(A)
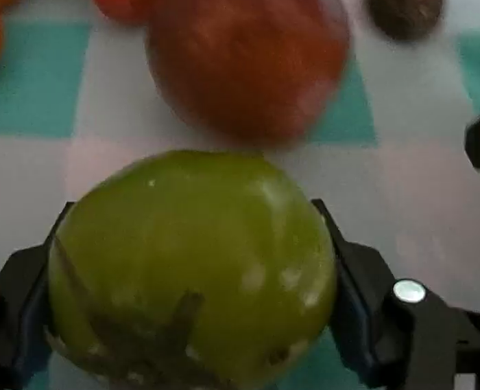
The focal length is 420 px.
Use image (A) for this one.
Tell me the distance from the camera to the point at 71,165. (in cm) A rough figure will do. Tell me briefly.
The point at 71,165 sits about 13 centimeters away.
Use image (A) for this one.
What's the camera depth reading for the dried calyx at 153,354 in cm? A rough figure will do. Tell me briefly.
It's 7 centimeters away.
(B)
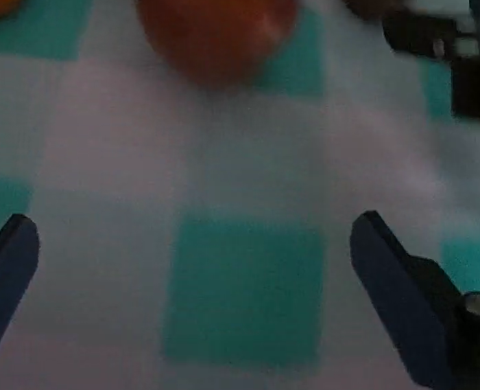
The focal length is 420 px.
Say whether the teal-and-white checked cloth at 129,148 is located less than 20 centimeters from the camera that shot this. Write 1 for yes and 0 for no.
1
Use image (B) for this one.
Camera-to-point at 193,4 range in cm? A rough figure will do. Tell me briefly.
Close to 12 centimeters.
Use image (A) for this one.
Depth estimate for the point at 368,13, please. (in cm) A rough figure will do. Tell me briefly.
The depth is 16 centimeters.
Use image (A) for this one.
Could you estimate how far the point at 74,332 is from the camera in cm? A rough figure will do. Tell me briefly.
Approximately 8 centimeters.
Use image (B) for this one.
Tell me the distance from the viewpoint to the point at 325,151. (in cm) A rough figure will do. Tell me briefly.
Close to 16 centimeters.
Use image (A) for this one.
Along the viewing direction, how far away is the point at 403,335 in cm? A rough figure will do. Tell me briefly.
It's 8 centimeters away.
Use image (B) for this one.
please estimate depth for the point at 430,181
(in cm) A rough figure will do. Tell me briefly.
It's roughly 16 centimeters from the lens.
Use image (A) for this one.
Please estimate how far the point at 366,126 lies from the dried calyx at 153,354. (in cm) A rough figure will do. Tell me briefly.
11 centimeters or so.
